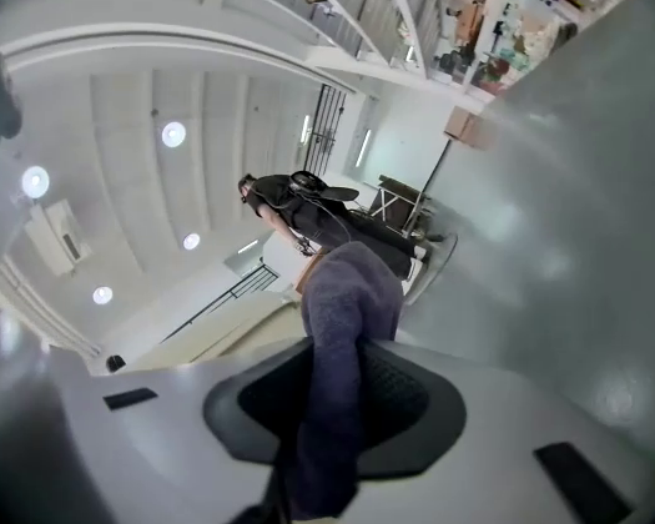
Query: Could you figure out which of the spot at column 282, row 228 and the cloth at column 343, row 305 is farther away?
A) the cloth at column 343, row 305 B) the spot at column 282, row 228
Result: B
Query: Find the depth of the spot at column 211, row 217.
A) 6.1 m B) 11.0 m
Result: A
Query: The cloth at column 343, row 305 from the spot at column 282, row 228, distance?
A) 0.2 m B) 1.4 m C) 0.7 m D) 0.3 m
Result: B
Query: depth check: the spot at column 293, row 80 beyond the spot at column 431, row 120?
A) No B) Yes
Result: B
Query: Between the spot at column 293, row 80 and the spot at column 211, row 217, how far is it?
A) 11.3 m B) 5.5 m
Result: B
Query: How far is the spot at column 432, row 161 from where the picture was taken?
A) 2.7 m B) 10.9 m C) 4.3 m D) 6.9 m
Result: C
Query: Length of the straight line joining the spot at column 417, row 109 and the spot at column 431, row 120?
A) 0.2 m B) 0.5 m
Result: B
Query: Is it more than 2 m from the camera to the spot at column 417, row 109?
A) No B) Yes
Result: B
